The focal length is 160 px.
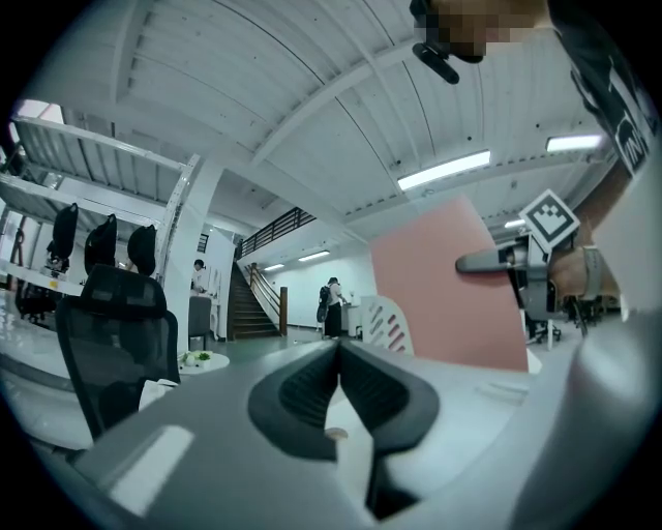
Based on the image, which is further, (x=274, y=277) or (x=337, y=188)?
(x=274, y=277)

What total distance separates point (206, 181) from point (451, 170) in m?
2.601

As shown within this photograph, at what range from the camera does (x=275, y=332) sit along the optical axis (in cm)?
349.3

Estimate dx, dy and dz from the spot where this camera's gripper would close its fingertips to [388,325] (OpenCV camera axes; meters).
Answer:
(0.095, 0.062, 0.163)

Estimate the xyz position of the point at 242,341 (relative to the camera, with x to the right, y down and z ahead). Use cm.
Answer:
(-187.1, 158.3, 275.6)

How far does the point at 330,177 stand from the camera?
211.3 cm

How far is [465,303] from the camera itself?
195 millimetres

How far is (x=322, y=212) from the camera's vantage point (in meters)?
2.604

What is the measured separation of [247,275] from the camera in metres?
4.819

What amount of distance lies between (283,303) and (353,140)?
3525 mm

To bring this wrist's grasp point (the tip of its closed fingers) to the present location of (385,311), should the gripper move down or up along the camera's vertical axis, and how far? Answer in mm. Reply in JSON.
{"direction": "down", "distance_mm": 37}

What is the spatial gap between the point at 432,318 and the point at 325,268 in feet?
13.844

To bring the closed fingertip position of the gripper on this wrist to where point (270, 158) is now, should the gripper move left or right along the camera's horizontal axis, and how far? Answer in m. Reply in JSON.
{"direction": "left", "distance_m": 0.828}

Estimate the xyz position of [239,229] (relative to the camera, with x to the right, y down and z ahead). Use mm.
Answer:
(-3792, -1410, 5660)

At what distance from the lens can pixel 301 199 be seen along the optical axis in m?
2.247

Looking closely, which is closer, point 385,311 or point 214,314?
point 385,311

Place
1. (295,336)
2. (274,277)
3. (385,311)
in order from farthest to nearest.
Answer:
(274,277), (295,336), (385,311)

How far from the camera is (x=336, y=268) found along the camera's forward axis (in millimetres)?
4243

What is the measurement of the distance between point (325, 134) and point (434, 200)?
7.500ft

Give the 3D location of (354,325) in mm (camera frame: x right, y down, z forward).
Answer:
(468, 1394, 3387)

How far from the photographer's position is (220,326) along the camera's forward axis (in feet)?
8.587

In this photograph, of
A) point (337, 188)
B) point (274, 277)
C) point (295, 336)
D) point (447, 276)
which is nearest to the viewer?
point (447, 276)

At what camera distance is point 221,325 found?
8.604 ft

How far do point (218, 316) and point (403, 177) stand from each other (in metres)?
3.995

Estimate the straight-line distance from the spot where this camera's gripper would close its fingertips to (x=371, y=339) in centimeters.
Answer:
22.8

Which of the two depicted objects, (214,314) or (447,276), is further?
(214,314)

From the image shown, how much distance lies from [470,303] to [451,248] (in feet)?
0.314
